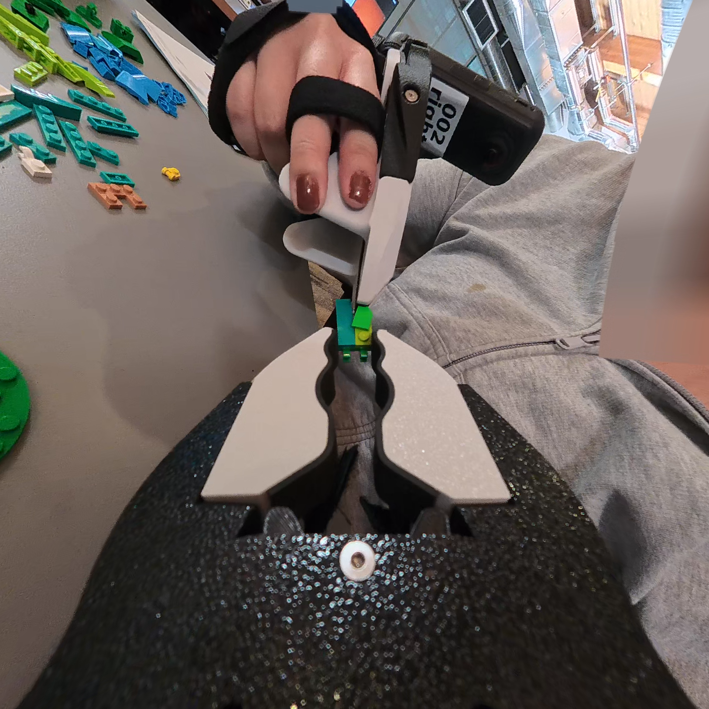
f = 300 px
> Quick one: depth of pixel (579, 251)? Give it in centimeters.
~23.3 centimeters
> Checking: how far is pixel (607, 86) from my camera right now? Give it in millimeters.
~3887 millimeters
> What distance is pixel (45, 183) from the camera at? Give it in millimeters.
~154 millimeters
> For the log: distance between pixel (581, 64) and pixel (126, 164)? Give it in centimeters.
~612.4 centimeters
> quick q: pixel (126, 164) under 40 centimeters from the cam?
yes
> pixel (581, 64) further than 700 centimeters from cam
no
